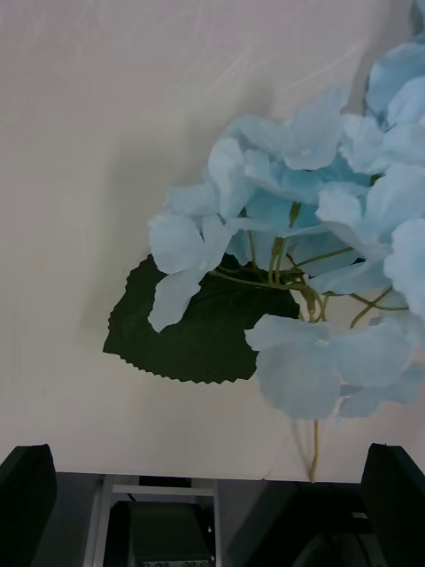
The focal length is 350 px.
| nearer to lens (point column 390, row 415 / point column 164, row 189) | Point column 164, row 189 |
| camera depth of point column 140, row 332 | 204 millimeters |
| distance camera to point column 15, row 187 | 172 millimeters |
| sensor-to-point column 217, row 106 distance | 175 millimeters |
| point column 15, row 187 ↔ point column 140, row 332 distance | 100 millimeters |
| point column 95, row 22 z-depth | 151 millimeters |
| point column 390, row 415 to point column 99, row 11 straight line | 348 millimeters |
| point column 99, row 11 distance from lens | 150 millimeters |
